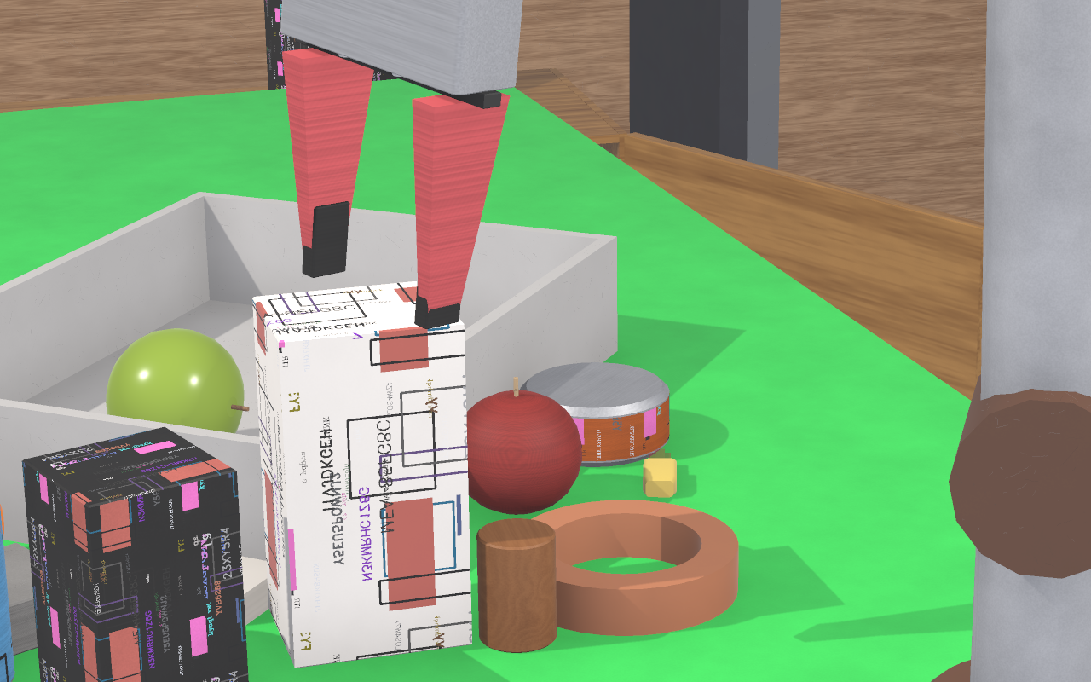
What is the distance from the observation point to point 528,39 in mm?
4082

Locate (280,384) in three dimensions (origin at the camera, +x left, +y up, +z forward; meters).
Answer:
(0.118, -0.019, 1.132)

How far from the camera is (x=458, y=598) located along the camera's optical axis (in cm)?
118.8

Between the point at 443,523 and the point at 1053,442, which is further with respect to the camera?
the point at 443,523

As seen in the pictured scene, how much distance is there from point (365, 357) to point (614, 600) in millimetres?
172

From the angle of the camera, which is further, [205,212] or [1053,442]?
[205,212]

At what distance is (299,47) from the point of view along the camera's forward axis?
2364 millimetres

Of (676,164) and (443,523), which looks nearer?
(443,523)

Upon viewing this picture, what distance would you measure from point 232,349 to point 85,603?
21.54 inches

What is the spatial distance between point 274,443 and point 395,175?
876 mm

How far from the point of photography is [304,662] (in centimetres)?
117.7

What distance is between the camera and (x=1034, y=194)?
3.169 feet

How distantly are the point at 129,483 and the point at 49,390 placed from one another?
0.485m

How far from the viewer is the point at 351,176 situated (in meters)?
1.092

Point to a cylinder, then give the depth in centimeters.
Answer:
(516,585), 117.7 centimeters

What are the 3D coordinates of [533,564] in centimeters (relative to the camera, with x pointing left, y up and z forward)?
(0.5, -10.3, 117.6)

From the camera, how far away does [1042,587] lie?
3.325 ft

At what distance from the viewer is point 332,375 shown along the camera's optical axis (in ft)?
3.732
